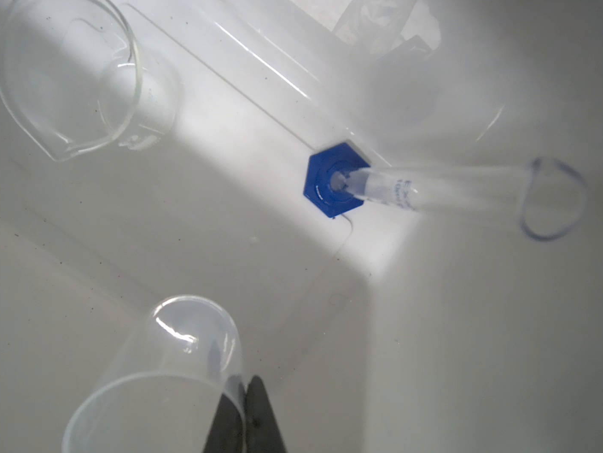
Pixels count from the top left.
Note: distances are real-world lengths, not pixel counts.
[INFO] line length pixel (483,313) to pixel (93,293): 22.9cm.
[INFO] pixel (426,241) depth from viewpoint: 19.7cm.
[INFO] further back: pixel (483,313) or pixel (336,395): Pixel (336,395).
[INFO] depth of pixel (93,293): 18.1cm.
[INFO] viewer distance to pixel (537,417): 11.1cm.
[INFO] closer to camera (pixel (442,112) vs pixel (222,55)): Pixel (222,55).
